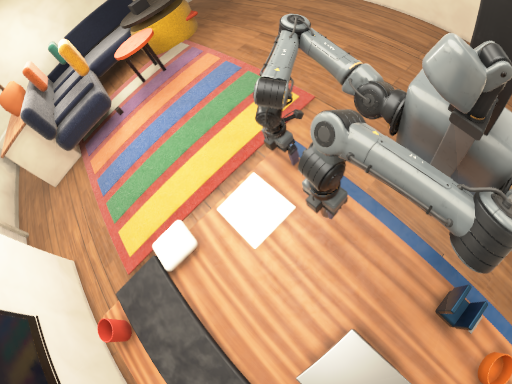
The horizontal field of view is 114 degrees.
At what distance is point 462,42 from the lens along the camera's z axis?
7.84 inches

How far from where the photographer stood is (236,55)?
2473mm

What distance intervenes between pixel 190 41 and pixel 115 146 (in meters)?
1.71

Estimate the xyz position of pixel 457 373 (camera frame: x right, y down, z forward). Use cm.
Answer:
(55.7, 50.2, 42.5)

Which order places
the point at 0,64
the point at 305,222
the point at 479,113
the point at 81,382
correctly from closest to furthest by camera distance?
the point at 479,113
the point at 305,222
the point at 81,382
the point at 0,64

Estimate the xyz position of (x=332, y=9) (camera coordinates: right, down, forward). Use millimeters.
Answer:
(918, -2191, 2452)

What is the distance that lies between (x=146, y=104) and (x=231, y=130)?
49.15 inches

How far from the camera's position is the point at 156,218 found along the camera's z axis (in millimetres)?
1827

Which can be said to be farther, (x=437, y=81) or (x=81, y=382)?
(x=81, y=382)

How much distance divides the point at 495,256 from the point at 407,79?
2.06 meters

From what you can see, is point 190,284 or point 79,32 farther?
point 79,32

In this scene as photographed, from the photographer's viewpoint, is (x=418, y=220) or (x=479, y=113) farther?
(x=418, y=220)

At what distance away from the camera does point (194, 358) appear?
2.104ft

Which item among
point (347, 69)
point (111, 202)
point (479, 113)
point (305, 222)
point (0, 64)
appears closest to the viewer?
point (479, 113)

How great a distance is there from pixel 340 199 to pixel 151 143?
82.50 inches

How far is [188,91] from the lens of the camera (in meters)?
2.38

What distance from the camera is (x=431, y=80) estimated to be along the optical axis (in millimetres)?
246

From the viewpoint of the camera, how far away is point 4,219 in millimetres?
2395

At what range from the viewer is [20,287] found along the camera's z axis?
1151 mm

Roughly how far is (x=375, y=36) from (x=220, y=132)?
1836 mm

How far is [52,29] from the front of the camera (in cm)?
259.3

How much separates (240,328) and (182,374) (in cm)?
24.6

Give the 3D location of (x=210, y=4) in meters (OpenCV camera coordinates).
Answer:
(-0.761, -3.137, 3.462)
